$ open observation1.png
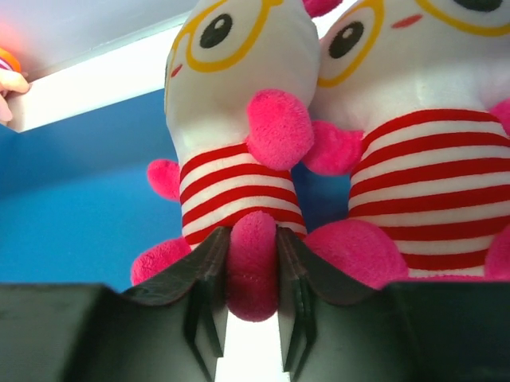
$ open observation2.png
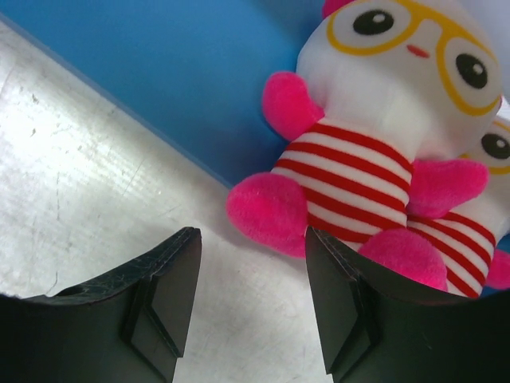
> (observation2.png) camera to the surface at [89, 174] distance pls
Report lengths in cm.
Its depth is about 17.7 centimetres.
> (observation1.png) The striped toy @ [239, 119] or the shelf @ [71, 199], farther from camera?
My answer is the shelf.
